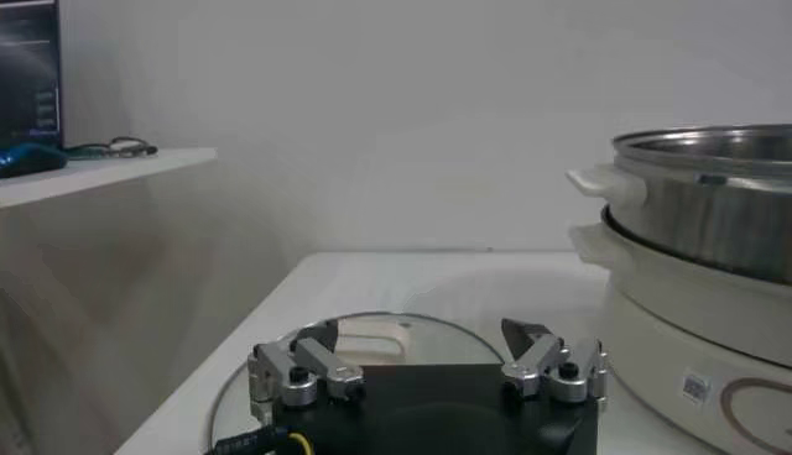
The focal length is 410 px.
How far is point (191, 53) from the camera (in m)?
0.701
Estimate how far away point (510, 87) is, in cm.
64.6
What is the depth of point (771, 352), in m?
0.255
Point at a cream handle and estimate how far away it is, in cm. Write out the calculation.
Location: (600, 181)
Endpoints: (573, 170), (647, 197)
Span in the image = sqrt((647 - 573)^2 + (197 - 170)^2) = 79 px
True span ≈ 6.9 cm
Distance = focal length * true span / span in the image = 410 * 6.9 / 79 = 35.8 cm
